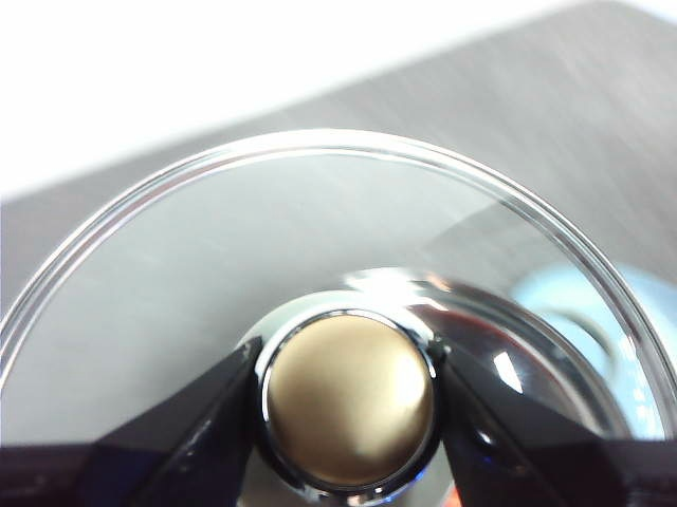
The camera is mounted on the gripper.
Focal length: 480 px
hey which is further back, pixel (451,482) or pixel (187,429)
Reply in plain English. Looks like pixel (451,482).
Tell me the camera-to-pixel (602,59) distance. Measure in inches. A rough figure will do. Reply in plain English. I'd say 32 inches.
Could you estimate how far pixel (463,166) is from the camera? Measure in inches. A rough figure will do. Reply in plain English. Estimated at 9 inches.
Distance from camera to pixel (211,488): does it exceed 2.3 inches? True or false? True
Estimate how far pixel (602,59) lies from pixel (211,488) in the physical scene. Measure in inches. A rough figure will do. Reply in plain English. It's about 37 inches.
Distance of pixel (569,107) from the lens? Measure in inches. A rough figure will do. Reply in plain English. The depth is 29 inches.
